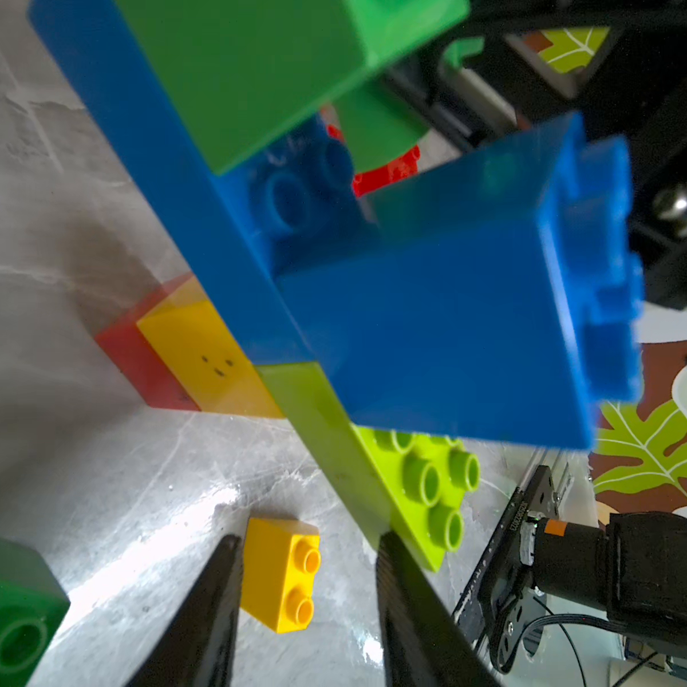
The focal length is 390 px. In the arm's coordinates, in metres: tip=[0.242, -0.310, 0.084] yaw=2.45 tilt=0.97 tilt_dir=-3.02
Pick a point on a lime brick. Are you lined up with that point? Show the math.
Lime brick: at (422, 481)
Where the gripper would land if lowered vertically: (174, 508)
Gap right in the image ≈ 0.009 m
Gap up in the image ≈ 0.019 m
Image right, in the arm's axes = (cos(yaw), sin(yaw)) = (cos(2.45), sin(2.45)) = (-0.770, 0.638)
Image up, in the arm's axes = (-sin(yaw), cos(yaw)) = (-0.638, -0.770)
Move = gap right × image right + gap up × image up = 0.009 × (-0.770, 0.638) + 0.019 × (-0.638, -0.770) = (-0.019, -0.009) m
Goal = tip + move = (0.242, -0.310) + (-0.019, -0.009) = (0.223, -0.319) m
Length of the move = √((-0.019)² + (-0.009)²) = 0.021 m
Lined up (within 0.02 m)? 0.021 ≥ 0.02, so no
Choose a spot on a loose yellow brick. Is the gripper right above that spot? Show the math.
Loose yellow brick: at (283, 572)
Where the gripper would land if lowered vertically: (174, 508)
Gap right in the image ≈ 0.033 m
Gap up in the image ≈ -0.023 m
Image right, in the arm's axes = (cos(yaw), sin(yaw)) = (cos(2.45), sin(2.45)) = (-0.770, 0.638)
Image up, in the arm's axes = (-sin(yaw), cos(yaw)) = (-0.638, -0.770)
Move = gap right × image right + gap up × image up = 0.033 × (-0.770, 0.638) + (-0.023) × (-0.638, -0.770) = (-0.011, 0.039) m
Goal = tip + move = (0.242, -0.310) + (-0.011, 0.039) = (0.231, -0.271) m
Length of the move = √((-0.011)² + 0.039²) = 0.041 m
Lined up (within 0.02 m)? 0.041 ≥ 0.02, so no
